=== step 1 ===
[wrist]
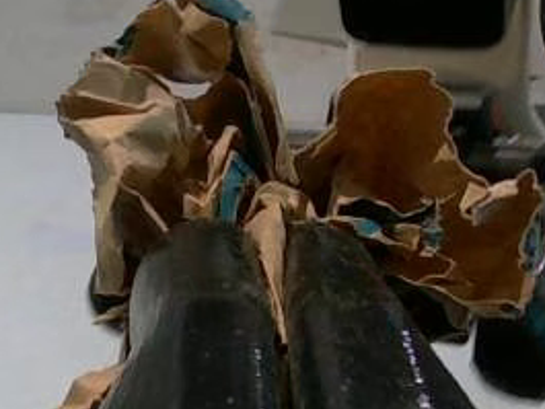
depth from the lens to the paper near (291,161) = 125 mm
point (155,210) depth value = 115 mm
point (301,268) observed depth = 86 mm
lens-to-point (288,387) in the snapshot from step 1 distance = 72 mm
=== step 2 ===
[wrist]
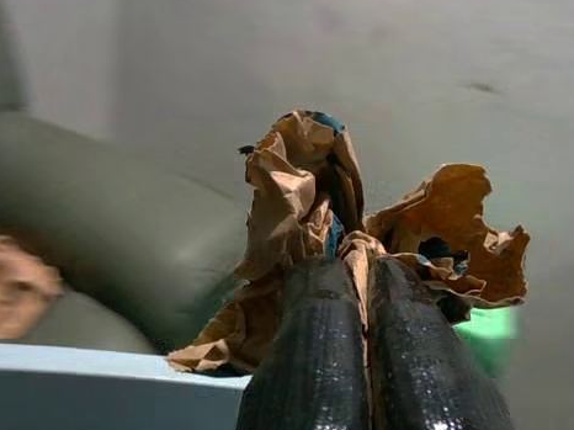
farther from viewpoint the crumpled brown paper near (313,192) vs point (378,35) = point (378,35)
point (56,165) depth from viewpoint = 841 mm
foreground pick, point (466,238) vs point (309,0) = point (466,238)
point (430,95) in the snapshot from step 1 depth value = 124 mm
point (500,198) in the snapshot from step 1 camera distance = 121 mm
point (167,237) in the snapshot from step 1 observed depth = 99 mm
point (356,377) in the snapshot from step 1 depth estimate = 67 mm
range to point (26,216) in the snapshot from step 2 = 815 mm
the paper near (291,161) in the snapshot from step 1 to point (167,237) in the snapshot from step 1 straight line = 32 mm
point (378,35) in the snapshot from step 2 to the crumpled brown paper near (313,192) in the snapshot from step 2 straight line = 889 mm
